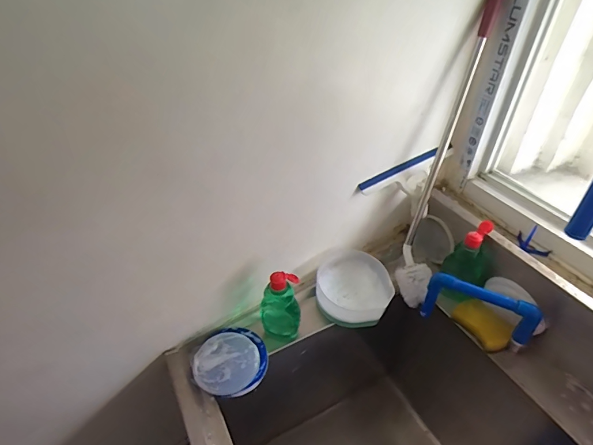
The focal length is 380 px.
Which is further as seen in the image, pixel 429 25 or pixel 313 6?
pixel 429 25

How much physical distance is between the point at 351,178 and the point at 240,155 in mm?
238

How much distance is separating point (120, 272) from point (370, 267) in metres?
0.477

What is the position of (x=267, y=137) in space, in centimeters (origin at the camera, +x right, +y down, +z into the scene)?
(-4.4, -12.9, 57.4)

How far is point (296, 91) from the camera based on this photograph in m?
0.561

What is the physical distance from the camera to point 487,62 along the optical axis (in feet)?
2.211

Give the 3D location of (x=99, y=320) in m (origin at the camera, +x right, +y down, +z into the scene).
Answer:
(-0.283, 0.140, 0.544)

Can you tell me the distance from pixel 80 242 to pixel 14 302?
116 mm

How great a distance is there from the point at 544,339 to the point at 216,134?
0.658 meters

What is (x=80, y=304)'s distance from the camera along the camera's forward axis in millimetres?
513

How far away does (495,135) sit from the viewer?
2.441 ft

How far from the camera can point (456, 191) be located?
2.747ft

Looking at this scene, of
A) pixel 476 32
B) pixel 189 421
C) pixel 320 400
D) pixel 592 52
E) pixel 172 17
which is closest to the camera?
pixel 172 17

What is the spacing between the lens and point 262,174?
0.606m

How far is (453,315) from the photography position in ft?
2.348

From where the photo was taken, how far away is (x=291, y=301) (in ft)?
2.087

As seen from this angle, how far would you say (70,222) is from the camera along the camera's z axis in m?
0.404

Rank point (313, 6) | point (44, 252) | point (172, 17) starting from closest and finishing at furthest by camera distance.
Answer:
point (172, 17) < point (44, 252) < point (313, 6)

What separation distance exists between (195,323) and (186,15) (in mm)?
493

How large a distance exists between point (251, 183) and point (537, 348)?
1.905 feet

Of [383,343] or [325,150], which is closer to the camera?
[325,150]

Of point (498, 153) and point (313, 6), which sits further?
point (498, 153)

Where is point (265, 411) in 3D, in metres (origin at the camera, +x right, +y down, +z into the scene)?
(-0.068, 0.423, 0.848)
